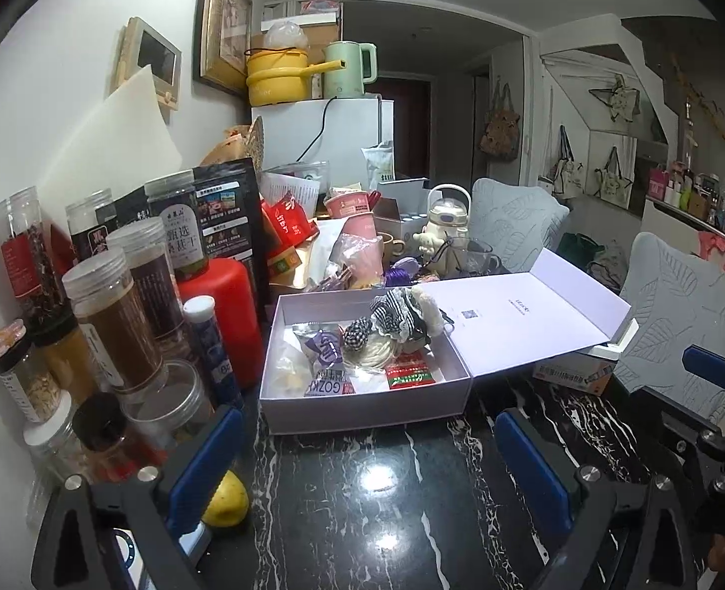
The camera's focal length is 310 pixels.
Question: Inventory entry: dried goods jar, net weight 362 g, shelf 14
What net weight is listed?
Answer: 362 g

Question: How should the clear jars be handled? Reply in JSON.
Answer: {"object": "clear jars", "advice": "Grip one jar gently around its body, keep it upright, and avoid knocking its neighbours."}

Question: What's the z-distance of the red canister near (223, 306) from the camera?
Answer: 12.2 in

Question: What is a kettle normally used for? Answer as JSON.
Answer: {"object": "kettle", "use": "boiling water"}

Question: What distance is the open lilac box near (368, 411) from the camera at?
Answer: 11.8 in

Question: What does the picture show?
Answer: A robot's view of a cluttered black marbled table with an open box of small items, jars on the left, and household things behind.

